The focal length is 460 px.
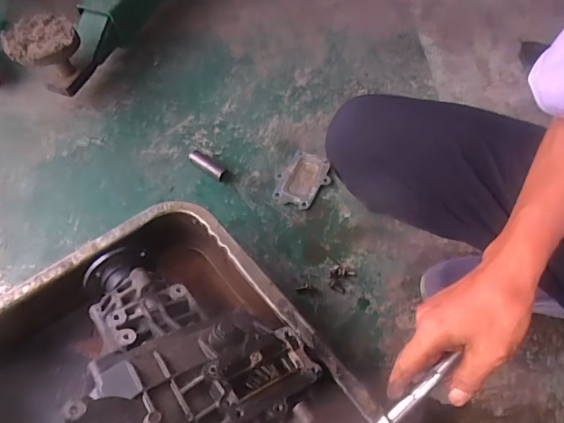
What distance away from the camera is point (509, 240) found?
0.356 m

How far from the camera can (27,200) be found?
2.810 feet

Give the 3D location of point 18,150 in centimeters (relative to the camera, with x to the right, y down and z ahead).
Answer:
(-49.1, -11.4, 88.2)

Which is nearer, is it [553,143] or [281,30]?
[553,143]

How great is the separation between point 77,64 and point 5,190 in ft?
0.915

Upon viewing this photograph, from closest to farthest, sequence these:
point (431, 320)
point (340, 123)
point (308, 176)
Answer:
point (431, 320) < point (340, 123) < point (308, 176)

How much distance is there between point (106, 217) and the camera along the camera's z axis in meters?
0.826

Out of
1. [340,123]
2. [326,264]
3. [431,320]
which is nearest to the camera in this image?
[431,320]

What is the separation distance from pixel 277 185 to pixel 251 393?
427 mm

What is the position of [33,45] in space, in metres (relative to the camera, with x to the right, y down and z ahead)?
(-0.433, -0.289, 0.821)

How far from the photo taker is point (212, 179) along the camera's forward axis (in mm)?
853

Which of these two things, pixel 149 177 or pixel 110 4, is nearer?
pixel 149 177

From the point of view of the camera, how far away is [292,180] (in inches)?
33.62

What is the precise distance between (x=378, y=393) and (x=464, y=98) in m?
0.660

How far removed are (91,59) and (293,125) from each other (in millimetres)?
421

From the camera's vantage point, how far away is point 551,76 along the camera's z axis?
34.0 cm

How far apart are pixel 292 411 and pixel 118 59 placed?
0.807m

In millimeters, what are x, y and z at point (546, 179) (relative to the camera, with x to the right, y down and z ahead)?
(216, -26, 364)

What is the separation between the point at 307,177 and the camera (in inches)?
33.55

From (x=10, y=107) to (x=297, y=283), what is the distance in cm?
66.3

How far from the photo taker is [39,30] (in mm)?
852

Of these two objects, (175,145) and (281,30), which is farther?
(281,30)

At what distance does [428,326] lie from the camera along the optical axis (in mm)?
362
